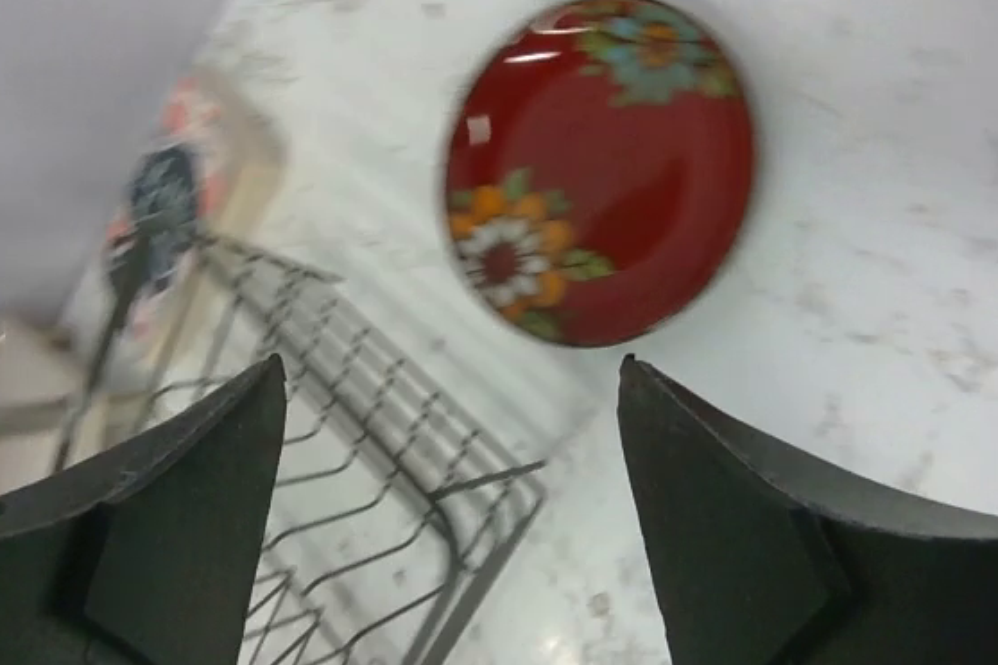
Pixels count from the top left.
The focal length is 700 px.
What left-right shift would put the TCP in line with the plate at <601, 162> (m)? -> right by 0.069m
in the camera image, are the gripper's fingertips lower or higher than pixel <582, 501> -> higher
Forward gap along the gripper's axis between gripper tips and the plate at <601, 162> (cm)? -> 17.4cm
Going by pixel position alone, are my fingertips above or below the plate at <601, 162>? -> below
